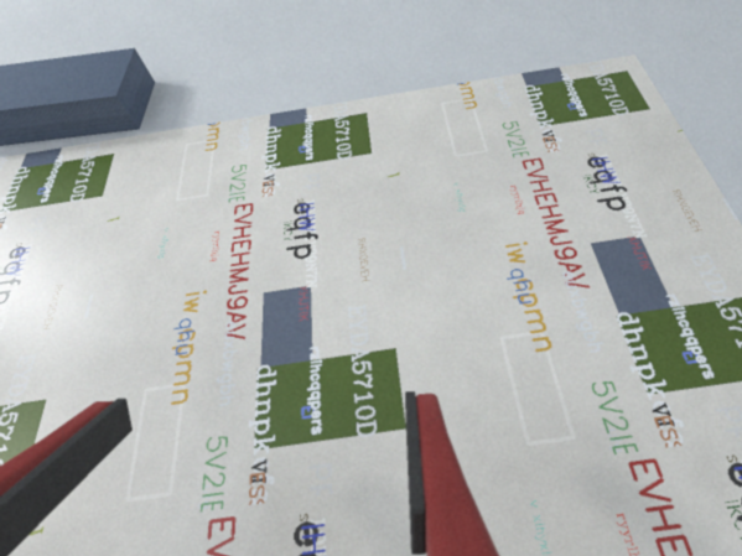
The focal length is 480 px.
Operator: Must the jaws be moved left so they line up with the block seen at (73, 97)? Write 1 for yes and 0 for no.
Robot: 1
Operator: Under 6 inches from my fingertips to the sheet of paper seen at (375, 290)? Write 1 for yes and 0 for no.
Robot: 1
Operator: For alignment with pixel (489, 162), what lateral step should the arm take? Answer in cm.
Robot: 6.6 centimetres to the right
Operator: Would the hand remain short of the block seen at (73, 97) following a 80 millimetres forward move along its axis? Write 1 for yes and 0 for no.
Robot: 1
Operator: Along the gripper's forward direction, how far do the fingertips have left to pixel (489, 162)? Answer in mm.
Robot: 104 millimetres
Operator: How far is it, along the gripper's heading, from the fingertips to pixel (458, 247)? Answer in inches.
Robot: 3.0 inches
